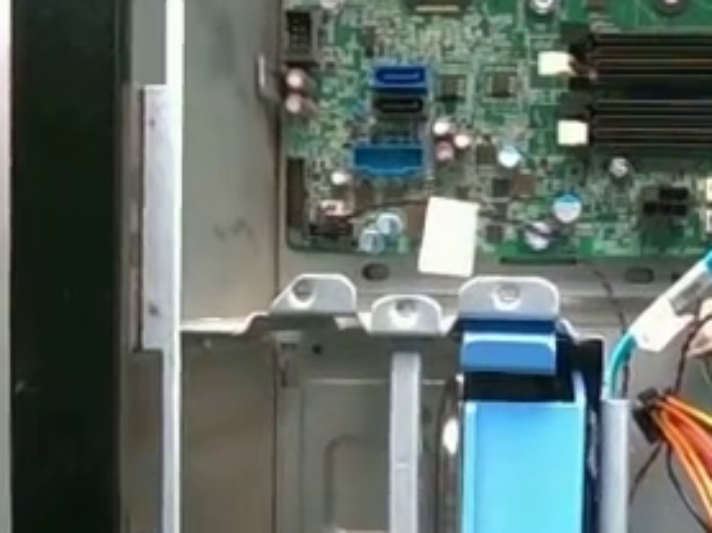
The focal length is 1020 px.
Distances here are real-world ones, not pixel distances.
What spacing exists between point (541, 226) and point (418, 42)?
0.071 m

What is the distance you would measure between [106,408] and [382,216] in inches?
6.44

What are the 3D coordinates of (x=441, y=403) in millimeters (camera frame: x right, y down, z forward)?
(16, 26, 189)

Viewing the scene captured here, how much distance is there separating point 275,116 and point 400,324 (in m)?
0.169

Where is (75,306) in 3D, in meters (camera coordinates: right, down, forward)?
(-0.046, 0.007, 0.174)

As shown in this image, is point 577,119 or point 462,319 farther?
point 577,119

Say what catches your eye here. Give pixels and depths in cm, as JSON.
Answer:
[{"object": "disk", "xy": [518, 467], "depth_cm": 17.7}, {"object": "grey sheet-metal drive cage", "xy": [326, 483], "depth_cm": 34.3}]

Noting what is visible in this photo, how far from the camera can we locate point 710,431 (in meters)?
0.262

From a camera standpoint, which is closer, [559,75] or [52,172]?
[52,172]

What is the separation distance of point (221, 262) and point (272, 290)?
56mm

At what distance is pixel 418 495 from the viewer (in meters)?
0.184

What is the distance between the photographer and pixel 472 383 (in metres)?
0.182

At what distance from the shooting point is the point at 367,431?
342mm

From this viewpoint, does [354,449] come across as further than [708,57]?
Yes

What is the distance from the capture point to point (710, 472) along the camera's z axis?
0.849ft

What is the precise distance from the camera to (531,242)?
31.8 cm

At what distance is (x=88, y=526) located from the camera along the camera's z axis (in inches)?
6.80

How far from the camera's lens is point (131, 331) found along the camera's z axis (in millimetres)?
177
